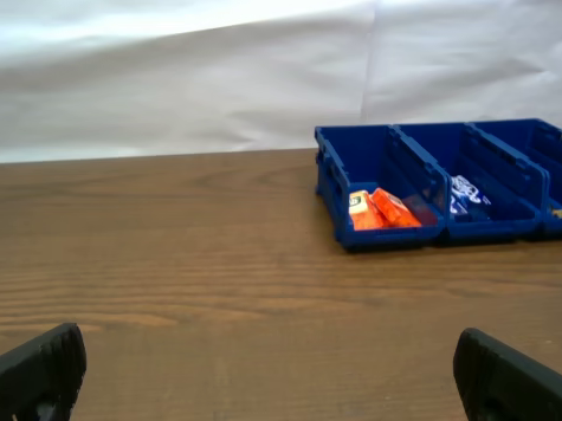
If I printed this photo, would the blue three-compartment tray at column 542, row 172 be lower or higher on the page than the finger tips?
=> higher
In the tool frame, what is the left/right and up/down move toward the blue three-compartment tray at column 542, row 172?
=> right 251 mm; down 57 mm
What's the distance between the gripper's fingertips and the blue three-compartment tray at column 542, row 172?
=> about 386 mm
